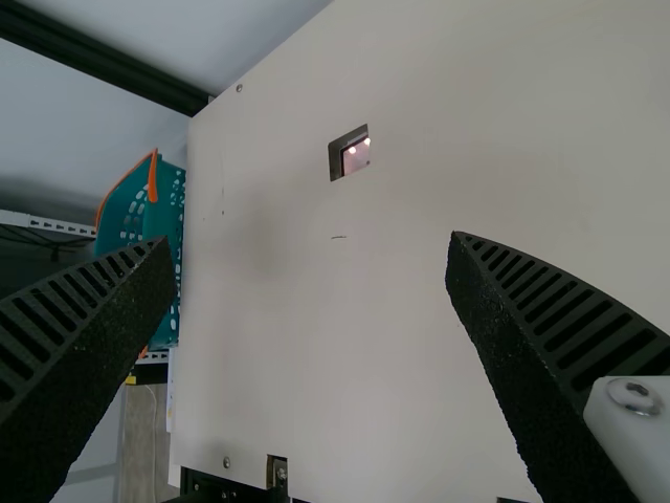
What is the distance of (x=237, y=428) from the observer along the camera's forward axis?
54.9 centimetres

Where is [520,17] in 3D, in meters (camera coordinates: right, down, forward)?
(0.161, -0.204, 0.355)

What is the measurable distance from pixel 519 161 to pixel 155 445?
2421 millimetres

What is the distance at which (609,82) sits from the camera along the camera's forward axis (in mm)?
301

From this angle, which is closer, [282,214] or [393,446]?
[393,446]

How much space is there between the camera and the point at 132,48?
26.26 inches

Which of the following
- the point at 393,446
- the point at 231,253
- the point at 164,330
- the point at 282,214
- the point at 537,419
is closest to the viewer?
the point at 537,419

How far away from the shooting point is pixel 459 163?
37.7 cm

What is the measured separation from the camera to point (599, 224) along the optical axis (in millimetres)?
293

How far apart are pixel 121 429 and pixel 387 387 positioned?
8.784 ft

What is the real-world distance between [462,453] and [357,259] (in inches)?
8.19

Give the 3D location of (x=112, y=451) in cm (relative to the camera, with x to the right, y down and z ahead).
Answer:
(-134.5, 120.4, 244.6)

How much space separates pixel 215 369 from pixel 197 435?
4.20 inches

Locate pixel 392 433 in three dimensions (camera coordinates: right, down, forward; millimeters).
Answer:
(53, 172, 386)

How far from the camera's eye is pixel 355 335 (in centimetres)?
43.3

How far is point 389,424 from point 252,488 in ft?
0.784

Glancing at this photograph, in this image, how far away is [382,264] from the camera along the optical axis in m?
0.421

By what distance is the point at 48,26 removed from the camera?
59.2 centimetres

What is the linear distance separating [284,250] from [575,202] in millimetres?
336

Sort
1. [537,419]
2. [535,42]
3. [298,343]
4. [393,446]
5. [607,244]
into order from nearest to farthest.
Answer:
1. [537,419]
2. [607,244]
3. [535,42]
4. [393,446]
5. [298,343]

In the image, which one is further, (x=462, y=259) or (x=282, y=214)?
(x=282, y=214)

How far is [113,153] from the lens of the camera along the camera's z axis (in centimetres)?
100.3
